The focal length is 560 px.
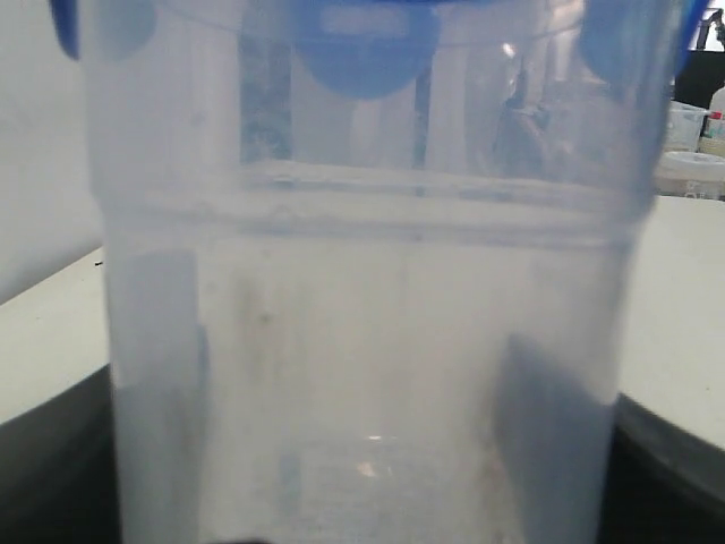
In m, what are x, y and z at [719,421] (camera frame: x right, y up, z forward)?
(0.196, -0.095, 0.306)

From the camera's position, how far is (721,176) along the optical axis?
86.8cm

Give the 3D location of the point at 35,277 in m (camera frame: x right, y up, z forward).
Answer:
(-0.252, -0.024, 0.438)

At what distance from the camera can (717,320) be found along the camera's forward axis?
0.42 metres

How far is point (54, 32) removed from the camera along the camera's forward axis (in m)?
0.43

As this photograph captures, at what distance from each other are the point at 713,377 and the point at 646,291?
0.420 ft

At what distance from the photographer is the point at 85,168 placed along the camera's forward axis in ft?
1.59

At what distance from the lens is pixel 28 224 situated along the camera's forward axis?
1.401 feet

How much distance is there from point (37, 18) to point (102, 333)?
0.24m

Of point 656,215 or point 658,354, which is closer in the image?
point 658,354

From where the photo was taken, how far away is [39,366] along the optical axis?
327mm

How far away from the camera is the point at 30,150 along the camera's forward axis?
0.42 m

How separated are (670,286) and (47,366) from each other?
474 mm

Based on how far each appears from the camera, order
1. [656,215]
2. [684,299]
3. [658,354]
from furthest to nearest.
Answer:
1. [656,215]
2. [684,299]
3. [658,354]

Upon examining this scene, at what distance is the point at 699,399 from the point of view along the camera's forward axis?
325 mm

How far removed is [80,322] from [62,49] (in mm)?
220

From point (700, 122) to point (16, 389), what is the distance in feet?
4.00

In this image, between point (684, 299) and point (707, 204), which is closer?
point (684, 299)

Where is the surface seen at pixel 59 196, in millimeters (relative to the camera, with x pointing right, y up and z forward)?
(-244, 41, 457)

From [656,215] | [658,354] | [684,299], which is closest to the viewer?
[658,354]

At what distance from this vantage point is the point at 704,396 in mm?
329

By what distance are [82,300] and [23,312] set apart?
0.04 metres

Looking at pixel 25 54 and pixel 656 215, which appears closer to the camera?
pixel 25 54
